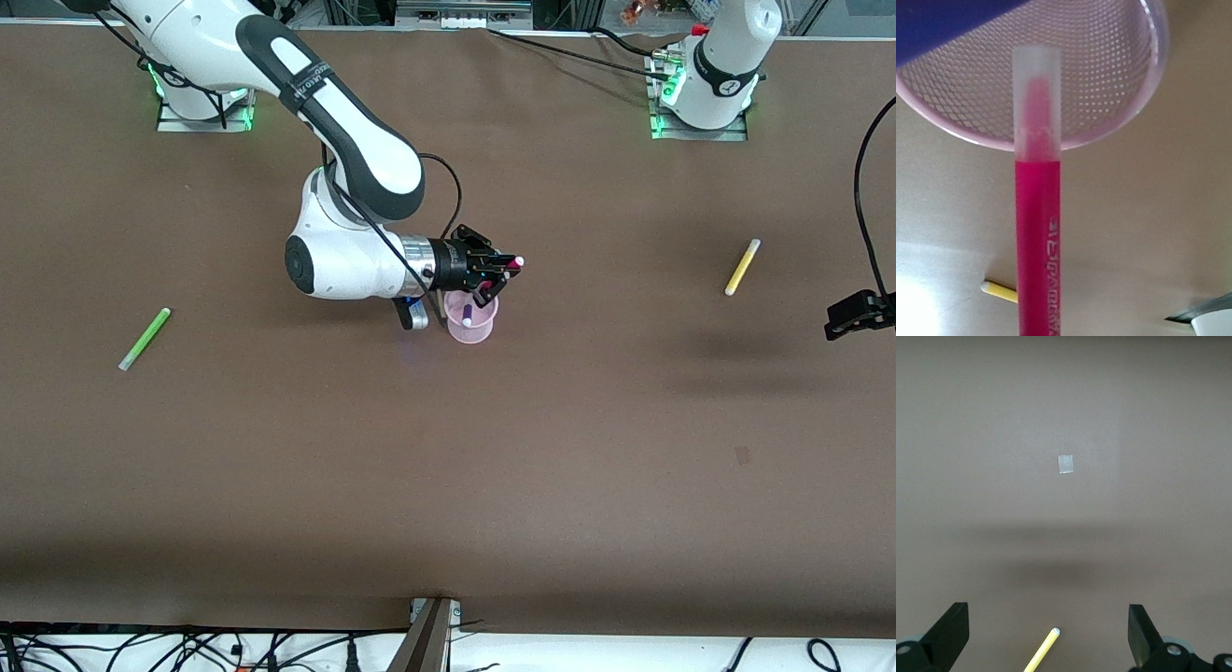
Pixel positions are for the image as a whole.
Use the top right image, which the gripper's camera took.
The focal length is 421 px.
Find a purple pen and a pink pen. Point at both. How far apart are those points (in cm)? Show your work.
Purple pen: at (955, 10), depth ≈ 11.6 cm
Pink pen: at (1037, 278), depth ≈ 13.6 cm
Difference in the image plane ≈ 8.0 cm
Depth difference = 13.6 − 11.6 = 2.0 cm
Straight-line distance = √(difference in the image plane² + depth difference²) = √(8.0² + 2.0²) = 8.2 cm
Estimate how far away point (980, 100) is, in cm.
16.8
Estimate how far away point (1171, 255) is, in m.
0.506
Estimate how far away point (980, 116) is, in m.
0.167
